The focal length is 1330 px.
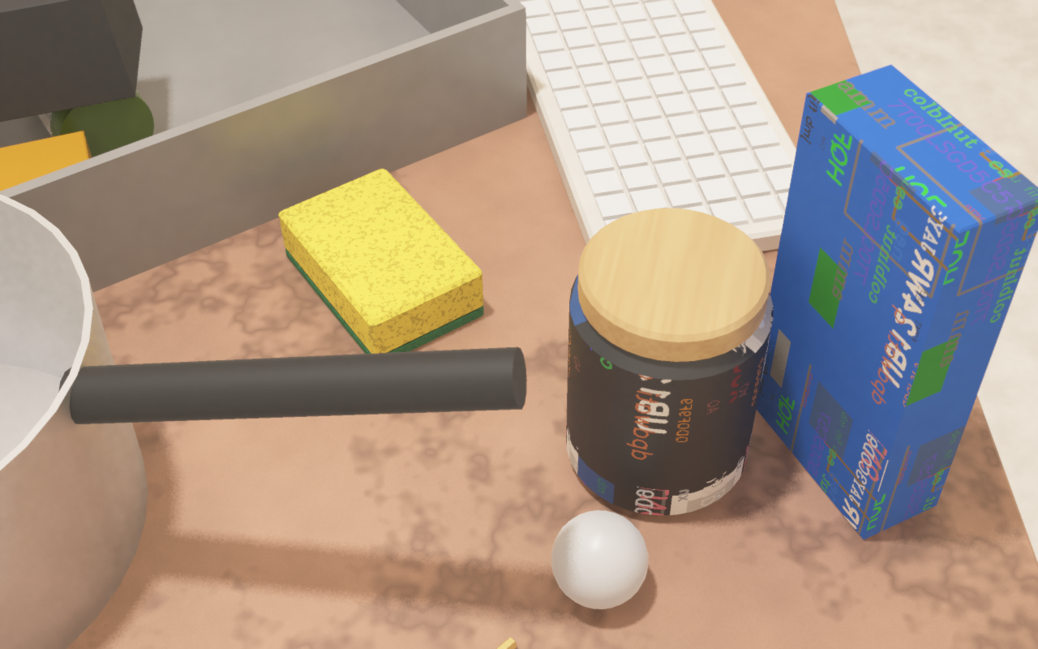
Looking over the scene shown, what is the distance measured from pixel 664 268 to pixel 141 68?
42.8cm

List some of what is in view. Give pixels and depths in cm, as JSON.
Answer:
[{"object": "jar", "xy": [666, 358], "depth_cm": 51.0}, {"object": "box", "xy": [889, 293], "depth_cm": 49.4}]

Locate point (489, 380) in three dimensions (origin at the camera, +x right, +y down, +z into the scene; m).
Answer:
(-0.010, 0.019, 0.453)

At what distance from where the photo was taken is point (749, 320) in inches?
20.08

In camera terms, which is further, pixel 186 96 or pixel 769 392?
pixel 186 96

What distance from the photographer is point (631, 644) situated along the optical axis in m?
0.54

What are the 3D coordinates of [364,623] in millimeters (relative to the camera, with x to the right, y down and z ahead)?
(-64, 123, 550)

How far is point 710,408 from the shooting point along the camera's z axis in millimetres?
530

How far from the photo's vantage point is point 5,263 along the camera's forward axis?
1.938ft

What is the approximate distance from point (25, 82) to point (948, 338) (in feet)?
1.55

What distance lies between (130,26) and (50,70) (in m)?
0.06

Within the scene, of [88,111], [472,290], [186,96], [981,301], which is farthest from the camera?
[186,96]

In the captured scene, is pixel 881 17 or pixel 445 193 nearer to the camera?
pixel 445 193

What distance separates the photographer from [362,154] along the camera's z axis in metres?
0.73

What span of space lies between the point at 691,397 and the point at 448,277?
16.8 cm

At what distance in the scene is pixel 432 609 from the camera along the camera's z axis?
0.55 meters

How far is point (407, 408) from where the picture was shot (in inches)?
18.30

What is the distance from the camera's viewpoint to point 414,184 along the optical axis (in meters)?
0.74
